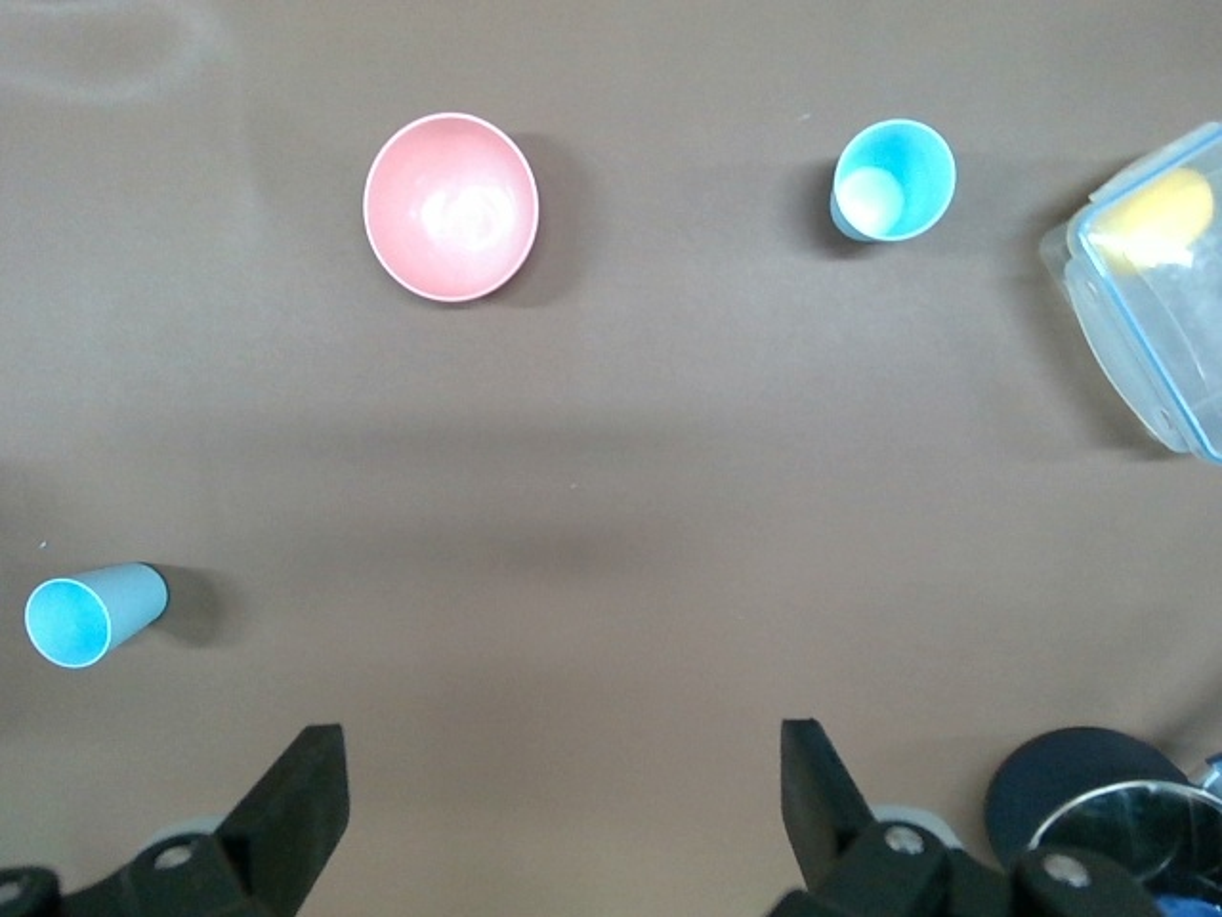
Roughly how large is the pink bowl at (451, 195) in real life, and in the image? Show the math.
Real size ≈ 14.0 cm
Edge pixels: (451, 113), (451, 300)
Size in pixels = 300 - 113 = 187 px
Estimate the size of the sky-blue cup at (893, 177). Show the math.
Real size ≈ 8.5 cm
Edge pixels: (893, 121), (893, 239)
Size in pixels = 239 - 121 = 118 px
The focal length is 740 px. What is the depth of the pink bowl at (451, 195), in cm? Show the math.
Distance from the camera = focal length × real size / size in pixels = 740 × 14.0 / 187 = 55.4 cm
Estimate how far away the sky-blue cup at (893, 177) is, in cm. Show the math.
Distance from the camera = focal length × real size / size in pixels = 740 × 8.5 / 118 = 53.3 cm
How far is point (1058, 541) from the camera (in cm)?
58.9
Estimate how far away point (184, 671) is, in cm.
70.4
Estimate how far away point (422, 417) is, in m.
0.636
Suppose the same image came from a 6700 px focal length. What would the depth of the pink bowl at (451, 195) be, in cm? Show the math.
Distance from the camera = focal length × real size / size in pixels = 6700 × 14.0 / 187 = 501.6 cm
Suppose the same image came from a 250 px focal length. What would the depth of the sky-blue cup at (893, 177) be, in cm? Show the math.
Distance from the camera = focal length × real size / size in pixels = 250 × 8.5 / 118 = 18.0 cm
